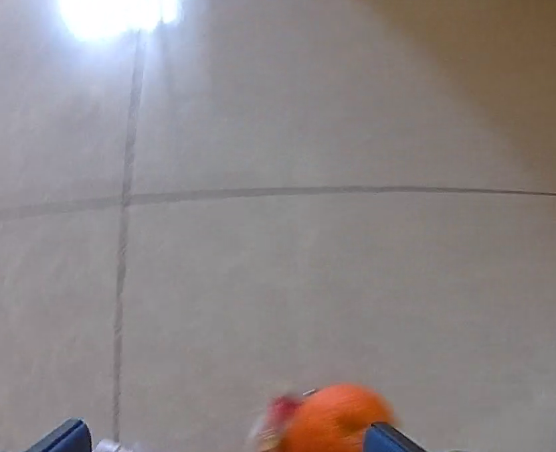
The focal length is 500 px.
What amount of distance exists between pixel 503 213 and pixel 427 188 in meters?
0.083

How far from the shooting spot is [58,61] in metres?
0.545

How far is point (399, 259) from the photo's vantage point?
1.355 feet

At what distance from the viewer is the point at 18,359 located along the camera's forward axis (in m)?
0.327

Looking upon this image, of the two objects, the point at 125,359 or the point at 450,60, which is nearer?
the point at 125,359

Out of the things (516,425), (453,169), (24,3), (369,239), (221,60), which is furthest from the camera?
(24,3)

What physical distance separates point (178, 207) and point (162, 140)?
87 millimetres

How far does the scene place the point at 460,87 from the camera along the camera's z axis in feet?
1.891

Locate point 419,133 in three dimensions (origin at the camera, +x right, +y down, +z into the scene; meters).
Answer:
(0.152, -0.102, 0.513)

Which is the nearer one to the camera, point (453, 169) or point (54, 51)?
point (453, 169)

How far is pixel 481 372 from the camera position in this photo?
0.359 metres

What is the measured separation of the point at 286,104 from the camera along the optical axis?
1.691 ft

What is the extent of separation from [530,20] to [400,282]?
0.650 meters

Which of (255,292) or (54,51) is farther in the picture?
(54,51)

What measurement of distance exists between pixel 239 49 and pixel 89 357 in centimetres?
40.1

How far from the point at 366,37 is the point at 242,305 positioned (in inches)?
16.56

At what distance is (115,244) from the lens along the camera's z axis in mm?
395

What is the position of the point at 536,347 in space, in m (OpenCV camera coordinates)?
(0.226, 0.095, 0.378)

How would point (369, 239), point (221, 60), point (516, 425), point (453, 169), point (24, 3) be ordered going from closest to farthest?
point (516, 425), point (369, 239), point (453, 169), point (221, 60), point (24, 3)

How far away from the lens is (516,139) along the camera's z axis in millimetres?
532

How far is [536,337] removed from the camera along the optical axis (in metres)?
0.383

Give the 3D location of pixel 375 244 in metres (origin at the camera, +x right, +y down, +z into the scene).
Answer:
(0.083, 0.015, 0.419)

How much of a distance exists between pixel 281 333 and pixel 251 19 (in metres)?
0.439
